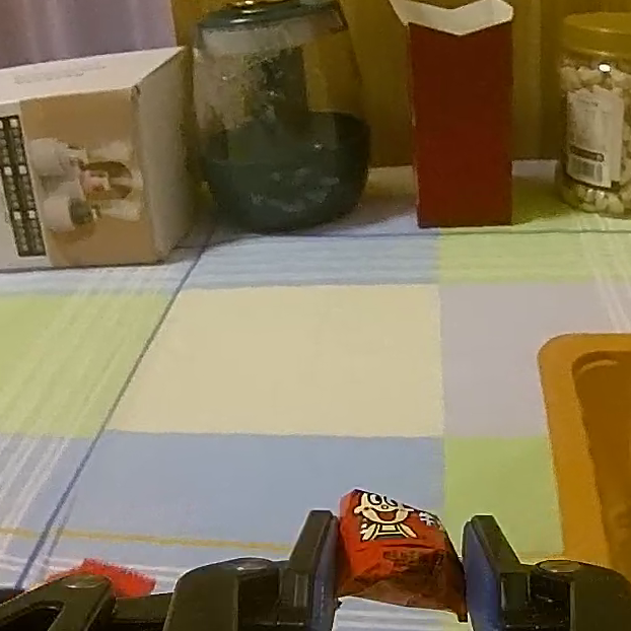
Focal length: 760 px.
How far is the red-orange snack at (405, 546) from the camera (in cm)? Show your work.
Real size ≈ 1.8 cm
Edges: (394, 604), (413, 507)
Apparent size = √((413 - 394)² + (604 - 507)²) = 99 px
Depth = focal length · real size / apparent size = 760 · 1.8 / 99 = 13.8 cm
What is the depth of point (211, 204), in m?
0.606
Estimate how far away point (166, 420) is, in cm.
37.0
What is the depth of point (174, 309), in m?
0.465
